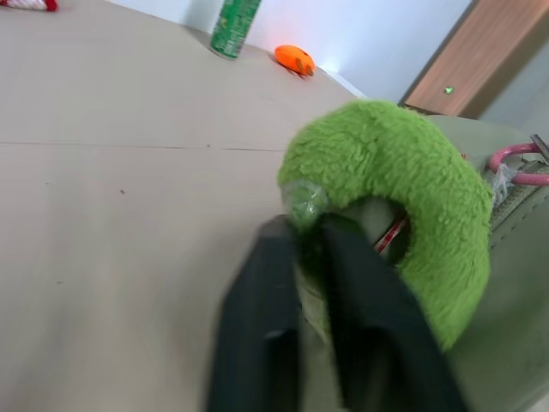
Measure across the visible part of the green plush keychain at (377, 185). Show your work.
Real span ≈ 6.8 cm
Edges: (306, 126), (487, 277)
Span in pixels = √((487 - 306)² + (277 - 126)²) = 236 px
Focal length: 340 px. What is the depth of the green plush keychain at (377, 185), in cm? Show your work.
Depth = focal length × real span / span in pixels = 340 × 6.8 / 236 = 9.8 cm
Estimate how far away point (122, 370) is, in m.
0.14
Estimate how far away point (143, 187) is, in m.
0.24
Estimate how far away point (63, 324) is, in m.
0.15
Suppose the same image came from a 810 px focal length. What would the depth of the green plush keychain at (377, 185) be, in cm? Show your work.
Depth = focal length × real span / span in pixels = 810 × 6.8 / 236 = 23.3 cm
